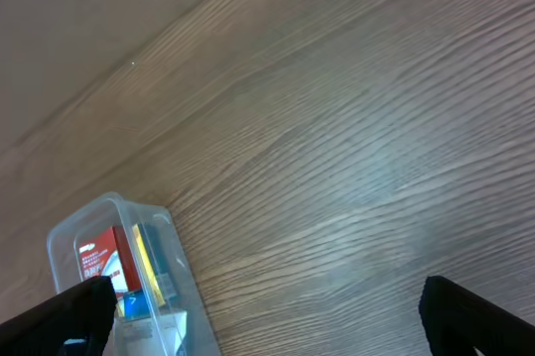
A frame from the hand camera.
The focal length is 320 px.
Seen from the wrist camera, the bin located at [111, 213] is offset from the fingertips by 7 in to the left.
Looking down the gripper's axis, the fingertips are behind the bin located at [111, 213] by 11 in.
